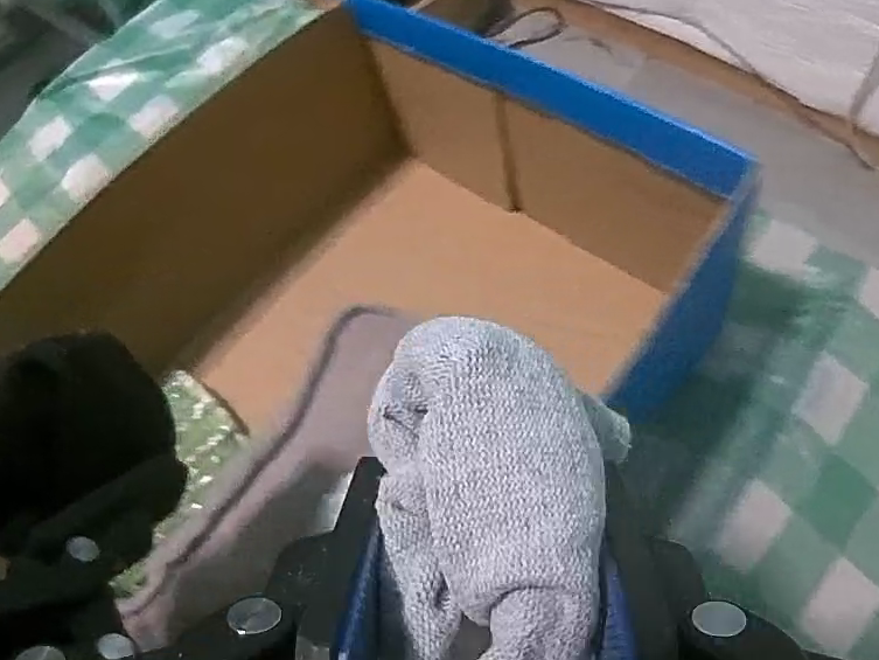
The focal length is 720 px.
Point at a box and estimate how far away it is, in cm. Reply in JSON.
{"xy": [396, 159], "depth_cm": 42.2}
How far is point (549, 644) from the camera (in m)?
0.090
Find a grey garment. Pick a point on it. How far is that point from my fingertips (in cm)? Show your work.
Where the fingertips would meet: at (491, 500), depth ≈ 12.9 cm
Grey garment: at (493, 450), depth ≈ 9.8 cm
Ahead = object depth − fingertip depth = 9.8 − 12.9 = -3.1 cm
Right of the fingertips ≈ 0.0 cm
Down from the fingertips ≈ -1.6 cm
Straight-line distance = √(ahead² + right² + down²) = √((-3.1)² + 0.0² + (-1.6)²) = 3.5 cm
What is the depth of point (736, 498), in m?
0.273
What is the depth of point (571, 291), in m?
0.357
